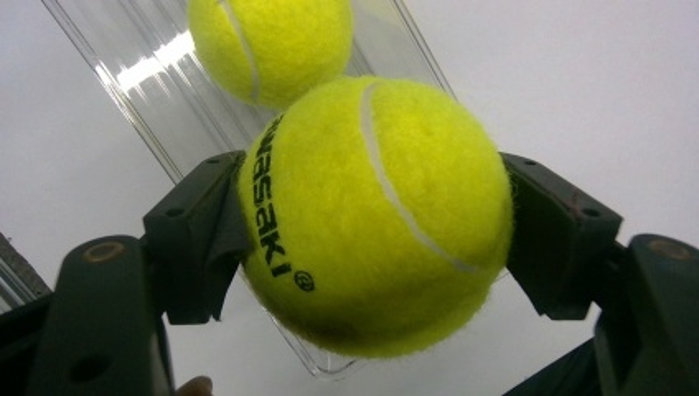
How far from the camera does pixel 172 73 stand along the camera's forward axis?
0.183 metres

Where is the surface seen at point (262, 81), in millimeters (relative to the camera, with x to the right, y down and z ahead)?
(-33, -45, 136)

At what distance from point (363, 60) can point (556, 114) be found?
0.116m

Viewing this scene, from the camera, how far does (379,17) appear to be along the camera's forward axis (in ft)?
0.622

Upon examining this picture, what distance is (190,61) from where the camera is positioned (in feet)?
0.602

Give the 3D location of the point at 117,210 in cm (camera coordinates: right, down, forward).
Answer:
(-12.4, 0.6, 19.0)

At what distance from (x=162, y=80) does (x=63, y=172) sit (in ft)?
0.233

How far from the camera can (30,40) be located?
176 mm

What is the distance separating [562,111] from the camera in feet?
0.679

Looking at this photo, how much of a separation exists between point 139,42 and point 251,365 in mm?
187

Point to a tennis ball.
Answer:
(375,218)

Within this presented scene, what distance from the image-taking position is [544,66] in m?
0.202

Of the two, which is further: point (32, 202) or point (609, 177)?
point (609, 177)

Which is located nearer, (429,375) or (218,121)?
(218,121)

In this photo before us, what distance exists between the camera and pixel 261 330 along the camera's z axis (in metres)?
0.208

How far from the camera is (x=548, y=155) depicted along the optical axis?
210 mm

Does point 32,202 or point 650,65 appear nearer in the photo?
point 32,202

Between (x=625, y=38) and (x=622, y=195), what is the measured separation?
0.300ft
